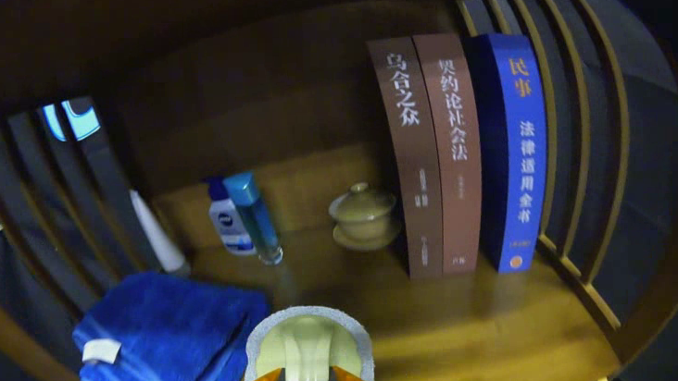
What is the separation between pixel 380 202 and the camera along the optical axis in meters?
0.357

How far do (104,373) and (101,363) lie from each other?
1.1 cm

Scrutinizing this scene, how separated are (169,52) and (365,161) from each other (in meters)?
0.334

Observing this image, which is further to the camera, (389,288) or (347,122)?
(347,122)

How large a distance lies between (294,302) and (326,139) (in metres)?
0.244

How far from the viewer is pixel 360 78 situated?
1.216 feet

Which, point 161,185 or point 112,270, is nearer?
point 112,270

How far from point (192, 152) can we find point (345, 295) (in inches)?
12.32

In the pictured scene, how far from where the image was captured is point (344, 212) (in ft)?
1.171

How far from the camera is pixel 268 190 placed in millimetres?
436

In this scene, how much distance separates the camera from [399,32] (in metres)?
0.339

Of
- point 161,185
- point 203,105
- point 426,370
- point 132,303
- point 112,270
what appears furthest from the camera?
point 161,185

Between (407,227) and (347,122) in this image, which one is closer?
(407,227)

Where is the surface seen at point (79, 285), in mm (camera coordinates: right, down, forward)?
(-293, 105, 233)

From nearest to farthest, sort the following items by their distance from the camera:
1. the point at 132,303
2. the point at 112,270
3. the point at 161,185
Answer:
the point at 132,303
the point at 112,270
the point at 161,185

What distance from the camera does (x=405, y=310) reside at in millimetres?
266

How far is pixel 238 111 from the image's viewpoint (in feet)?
1.264

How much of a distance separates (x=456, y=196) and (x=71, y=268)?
413 millimetres

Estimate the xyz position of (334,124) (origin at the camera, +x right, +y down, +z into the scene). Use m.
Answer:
(-0.004, -0.102, 0.397)

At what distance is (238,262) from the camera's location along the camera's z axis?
0.411 meters

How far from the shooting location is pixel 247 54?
1.148ft

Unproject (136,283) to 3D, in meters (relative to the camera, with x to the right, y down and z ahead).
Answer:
(-0.224, 0.108, 0.266)

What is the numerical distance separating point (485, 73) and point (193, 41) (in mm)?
353
